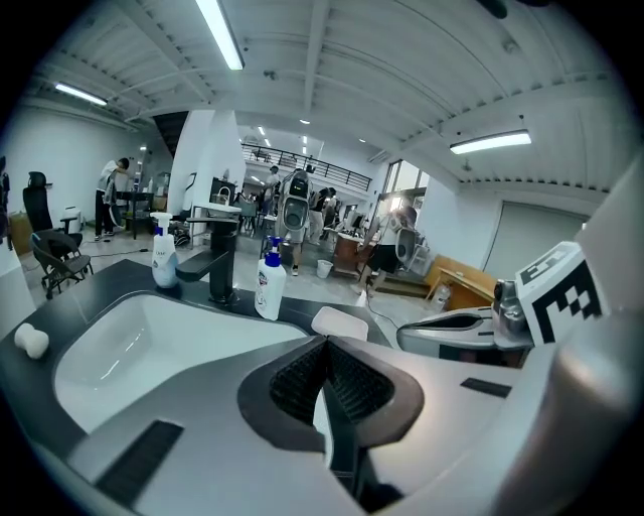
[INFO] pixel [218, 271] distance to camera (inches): 11.1
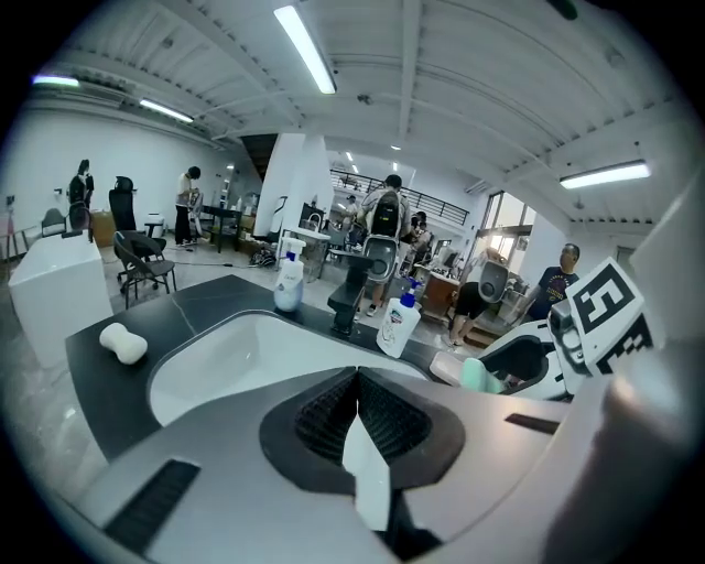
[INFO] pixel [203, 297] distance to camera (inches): 12.4
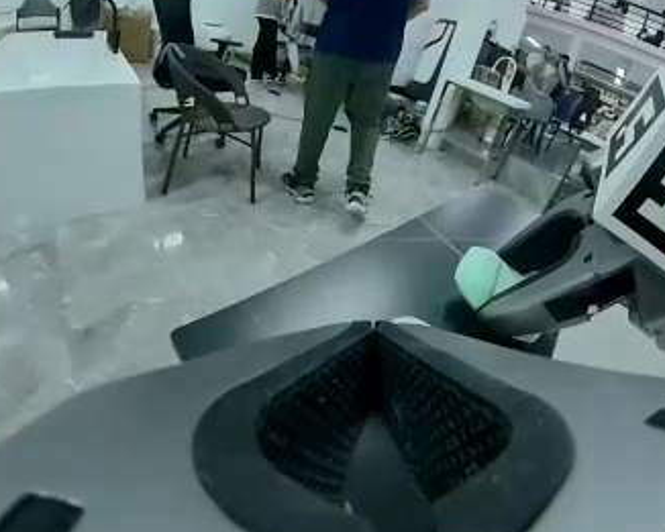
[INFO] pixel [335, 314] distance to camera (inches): 8.6
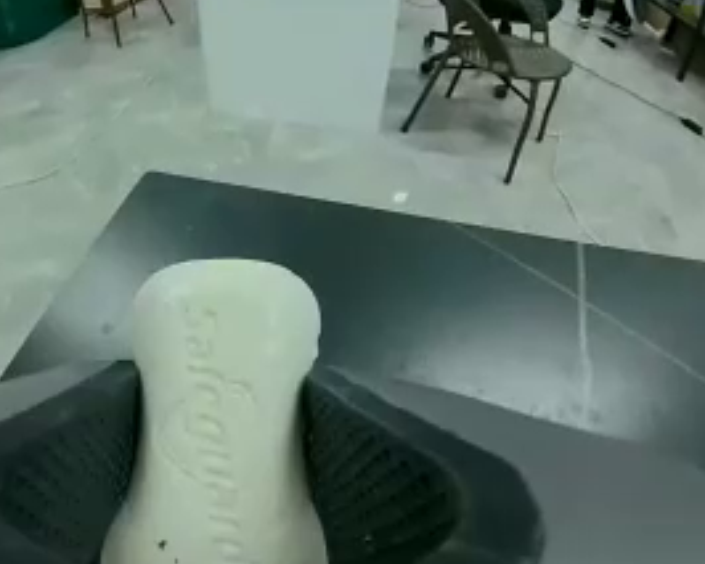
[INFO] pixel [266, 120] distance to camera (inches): 60.2
